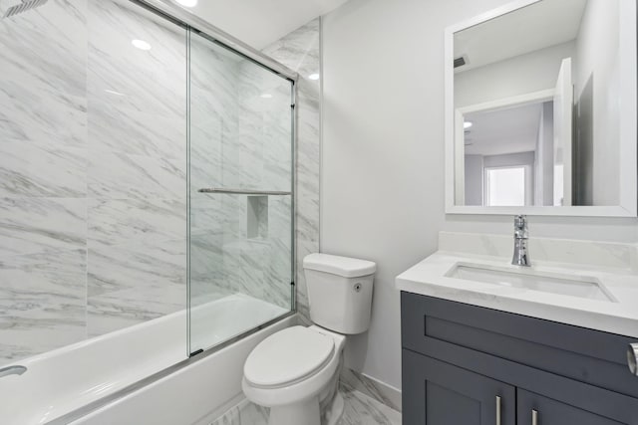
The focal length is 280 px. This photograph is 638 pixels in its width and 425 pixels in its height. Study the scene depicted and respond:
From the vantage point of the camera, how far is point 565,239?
42.9 inches

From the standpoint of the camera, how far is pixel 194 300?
135 centimetres

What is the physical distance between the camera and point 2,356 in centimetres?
128

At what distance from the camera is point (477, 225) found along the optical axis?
129 cm

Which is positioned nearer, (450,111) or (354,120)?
(450,111)

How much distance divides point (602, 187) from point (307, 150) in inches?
57.1

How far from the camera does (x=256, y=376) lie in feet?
3.74

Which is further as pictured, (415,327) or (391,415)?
(391,415)

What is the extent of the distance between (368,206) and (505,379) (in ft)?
3.33

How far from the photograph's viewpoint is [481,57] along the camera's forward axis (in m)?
1.28

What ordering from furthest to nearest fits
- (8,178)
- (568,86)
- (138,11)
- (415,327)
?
(138,11) > (8,178) > (568,86) > (415,327)

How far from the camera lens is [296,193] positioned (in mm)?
1942

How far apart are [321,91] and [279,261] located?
116 cm

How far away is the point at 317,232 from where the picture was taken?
185 cm

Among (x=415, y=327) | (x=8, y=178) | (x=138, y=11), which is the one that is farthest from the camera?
(x=138, y=11)

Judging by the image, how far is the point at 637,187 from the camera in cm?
94

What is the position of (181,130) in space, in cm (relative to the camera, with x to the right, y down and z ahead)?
(-95, -57, 194)

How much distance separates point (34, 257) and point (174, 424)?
1046 mm

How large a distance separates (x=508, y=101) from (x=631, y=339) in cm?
99

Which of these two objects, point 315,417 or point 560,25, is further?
point 315,417

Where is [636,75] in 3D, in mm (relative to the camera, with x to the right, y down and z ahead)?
(1060, -459, 930)

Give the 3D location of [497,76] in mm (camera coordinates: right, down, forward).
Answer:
(807, -616, 1256)

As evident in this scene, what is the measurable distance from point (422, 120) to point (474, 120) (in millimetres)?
234
